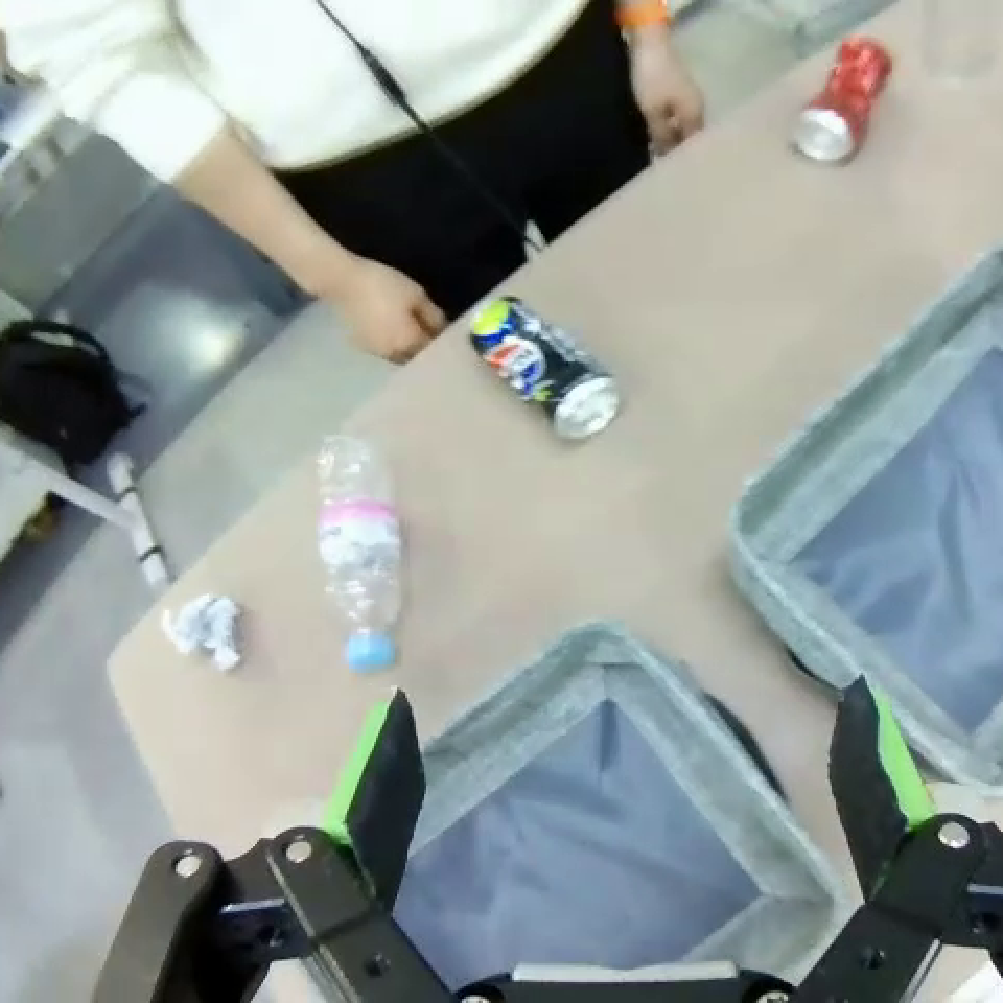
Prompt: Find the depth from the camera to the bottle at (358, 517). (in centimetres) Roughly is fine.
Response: ~49 cm.

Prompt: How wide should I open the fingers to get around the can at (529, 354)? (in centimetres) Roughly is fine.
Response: ~5 cm.

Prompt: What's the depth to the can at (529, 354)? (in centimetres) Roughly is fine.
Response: ~51 cm.

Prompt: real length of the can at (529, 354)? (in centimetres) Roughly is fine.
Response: ~12 cm.

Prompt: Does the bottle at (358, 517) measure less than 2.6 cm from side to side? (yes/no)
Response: No.

